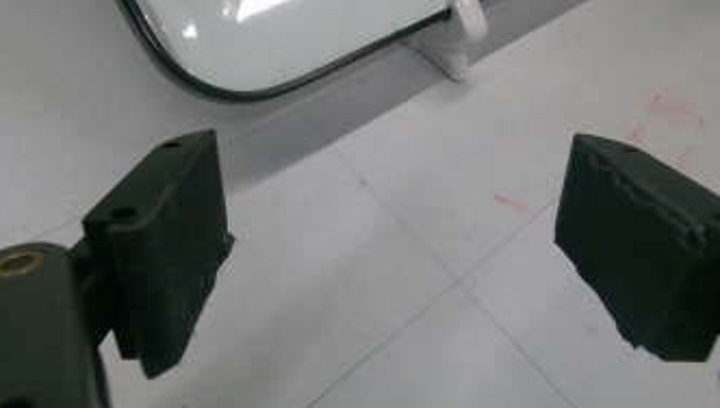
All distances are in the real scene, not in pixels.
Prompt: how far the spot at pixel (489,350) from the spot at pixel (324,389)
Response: 0.054m

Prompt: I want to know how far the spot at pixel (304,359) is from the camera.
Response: 0.140m

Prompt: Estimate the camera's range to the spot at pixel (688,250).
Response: 0.073m

